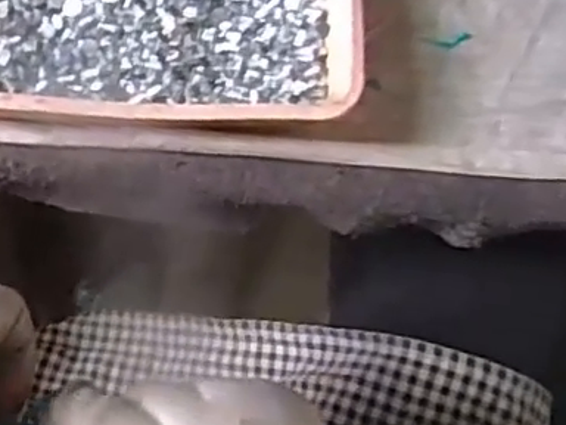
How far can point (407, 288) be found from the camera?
2.077 ft

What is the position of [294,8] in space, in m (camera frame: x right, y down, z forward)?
(0.004, -0.094, 0.392)

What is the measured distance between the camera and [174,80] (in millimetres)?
374

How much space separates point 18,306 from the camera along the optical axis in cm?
31.2

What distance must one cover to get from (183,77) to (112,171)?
53 millimetres

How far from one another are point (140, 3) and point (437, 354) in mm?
278

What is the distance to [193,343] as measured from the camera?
0.61 metres

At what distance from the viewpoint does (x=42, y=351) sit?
0.61 m

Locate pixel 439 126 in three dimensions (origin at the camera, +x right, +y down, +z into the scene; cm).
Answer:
(7.4, -4.2, 42.5)

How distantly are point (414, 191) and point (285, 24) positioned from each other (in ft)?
0.33

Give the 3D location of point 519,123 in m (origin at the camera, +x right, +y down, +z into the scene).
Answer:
(0.113, -0.044, 0.436)

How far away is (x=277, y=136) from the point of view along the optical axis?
393 millimetres

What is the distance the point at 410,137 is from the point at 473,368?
171 millimetres

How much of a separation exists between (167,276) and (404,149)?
520 millimetres

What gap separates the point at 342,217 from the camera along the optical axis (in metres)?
0.41

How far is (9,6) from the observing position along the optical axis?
0.36 meters

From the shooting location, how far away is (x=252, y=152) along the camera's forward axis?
1.273ft
